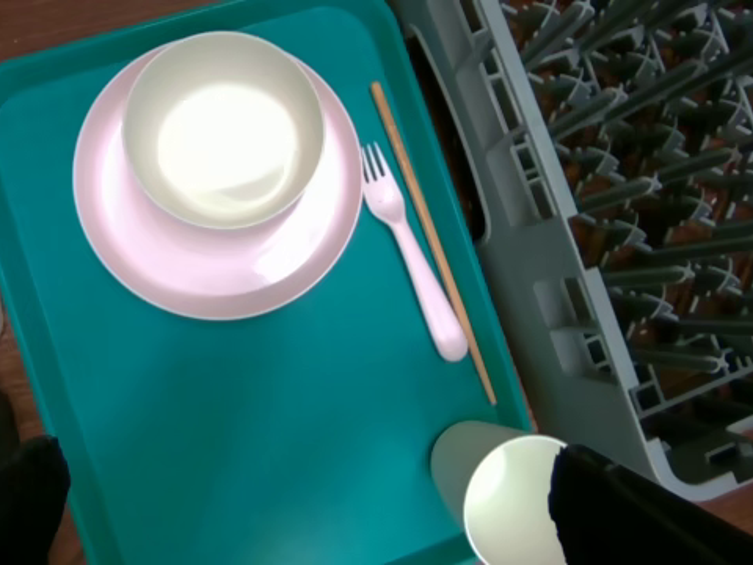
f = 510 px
Closer to the gripper's fingertips: the cup or the bowl seen at (223,112)?
cup

In which direction, left or right, would the teal tray seen at (248,429) need to slide to be horizontally centred in this wrist-camera image?
right

How should the gripper move laterally to back off from the plate seen at (209,273): to the right or to the left?
right

